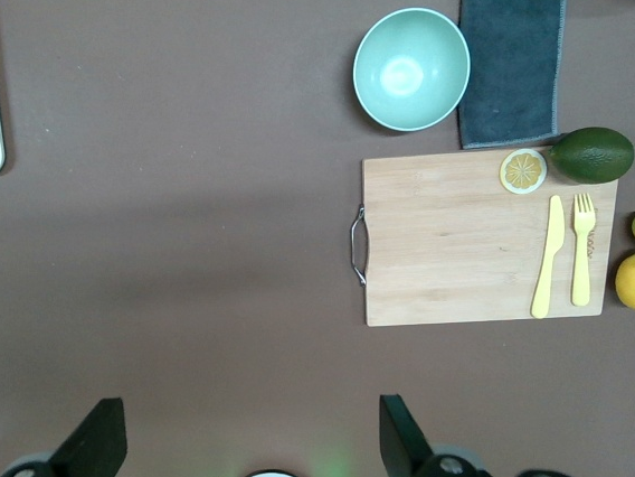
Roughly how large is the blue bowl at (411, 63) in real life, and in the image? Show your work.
Actual span ~ 13.7 cm
Edge pixels: (411, 8), (411, 130)
Span in the image = 130 - 8 = 122 px
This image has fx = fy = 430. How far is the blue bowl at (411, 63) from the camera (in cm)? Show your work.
Depth = focal length * actual span / span in the image = 430 * 13.7 / 122 = 48.3 cm
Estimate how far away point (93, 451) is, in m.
0.123
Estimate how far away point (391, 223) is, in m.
0.582
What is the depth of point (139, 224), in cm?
60.5
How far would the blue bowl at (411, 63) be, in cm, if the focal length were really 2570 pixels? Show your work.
Depth = focal length * actual span / span in the image = 2570 * 13.7 / 122 = 288.6 cm
